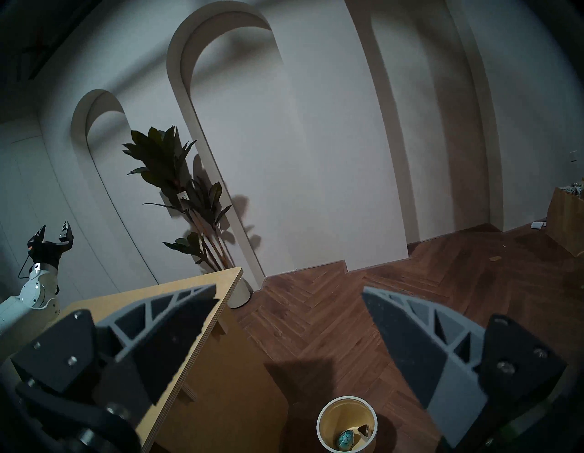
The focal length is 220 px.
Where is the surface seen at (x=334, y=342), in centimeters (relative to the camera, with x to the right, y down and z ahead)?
(25.7, 65.9, 122.1)

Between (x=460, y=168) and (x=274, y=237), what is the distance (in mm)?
1603

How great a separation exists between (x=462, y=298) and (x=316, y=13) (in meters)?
1.91

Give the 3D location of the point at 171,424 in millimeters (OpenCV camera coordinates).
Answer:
(-257, 432, 397)

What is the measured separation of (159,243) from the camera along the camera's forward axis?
7.223ft

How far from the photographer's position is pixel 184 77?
157.8 centimetres

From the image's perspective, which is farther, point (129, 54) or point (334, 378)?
point (129, 54)

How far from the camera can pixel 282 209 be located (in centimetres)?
188.0

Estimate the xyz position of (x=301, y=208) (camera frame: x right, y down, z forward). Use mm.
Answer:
(103, -154, 1848)

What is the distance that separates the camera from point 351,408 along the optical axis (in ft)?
2.42

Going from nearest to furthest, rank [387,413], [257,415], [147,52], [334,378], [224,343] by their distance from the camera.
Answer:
[224,343], [257,415], [387,413], [334,378], [147,52]

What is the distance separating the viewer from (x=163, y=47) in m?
1.33

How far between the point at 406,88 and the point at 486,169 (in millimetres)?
889

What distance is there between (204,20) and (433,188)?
2.15 metres

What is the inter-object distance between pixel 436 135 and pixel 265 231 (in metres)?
1.56

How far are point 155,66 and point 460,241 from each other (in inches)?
103.99

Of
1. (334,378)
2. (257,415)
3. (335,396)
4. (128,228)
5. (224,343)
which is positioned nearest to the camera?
(224,343)

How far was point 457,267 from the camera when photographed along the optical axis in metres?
1.36

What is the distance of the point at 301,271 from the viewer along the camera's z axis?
2029mm

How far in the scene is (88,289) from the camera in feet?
6.51

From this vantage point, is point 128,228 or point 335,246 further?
point 128,228

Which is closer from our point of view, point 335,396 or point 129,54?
point 335,396

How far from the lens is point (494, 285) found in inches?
43.52
